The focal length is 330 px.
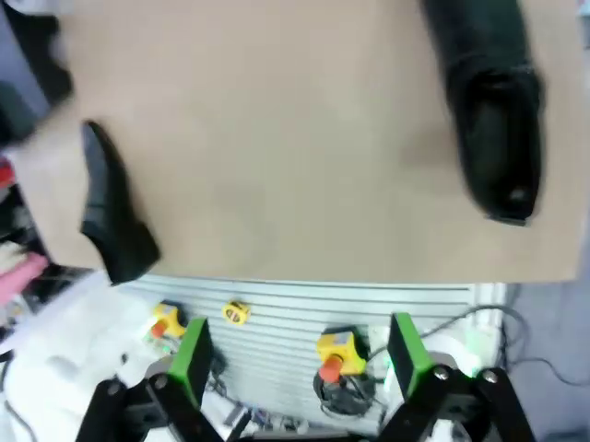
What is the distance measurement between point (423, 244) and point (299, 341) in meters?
0.457

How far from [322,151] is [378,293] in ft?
1.042

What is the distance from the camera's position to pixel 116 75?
0.409 metres

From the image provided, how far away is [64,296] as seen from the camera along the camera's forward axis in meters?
1.752

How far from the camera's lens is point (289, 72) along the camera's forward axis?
316mm

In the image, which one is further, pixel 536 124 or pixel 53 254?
pixel 53 254

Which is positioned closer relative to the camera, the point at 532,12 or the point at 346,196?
the point at 532,12

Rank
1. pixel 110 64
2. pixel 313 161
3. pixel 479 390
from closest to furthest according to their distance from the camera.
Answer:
pixel 479 390
pixel 313 161
pixel 110 64

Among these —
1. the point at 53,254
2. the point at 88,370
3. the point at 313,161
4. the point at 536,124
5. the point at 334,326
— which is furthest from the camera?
the point at 53,254

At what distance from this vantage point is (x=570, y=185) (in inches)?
9.63

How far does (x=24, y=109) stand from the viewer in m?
0.446

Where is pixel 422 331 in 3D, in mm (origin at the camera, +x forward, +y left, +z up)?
(553, -230, -190)

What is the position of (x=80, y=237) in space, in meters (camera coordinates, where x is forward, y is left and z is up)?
(0.675, 0.503, -0.026)

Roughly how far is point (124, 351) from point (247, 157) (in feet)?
2.429

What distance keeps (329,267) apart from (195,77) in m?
0.284

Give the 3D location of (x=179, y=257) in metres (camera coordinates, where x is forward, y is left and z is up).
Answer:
(0.531, 0.191, -0.052)

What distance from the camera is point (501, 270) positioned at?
1.038 ft

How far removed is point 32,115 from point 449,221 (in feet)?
2.221

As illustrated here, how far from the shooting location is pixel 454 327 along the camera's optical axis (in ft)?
1.688

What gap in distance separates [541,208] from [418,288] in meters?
0.287

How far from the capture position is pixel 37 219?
773mm

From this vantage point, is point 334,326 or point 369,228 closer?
point 369,228

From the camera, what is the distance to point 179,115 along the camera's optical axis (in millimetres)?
397
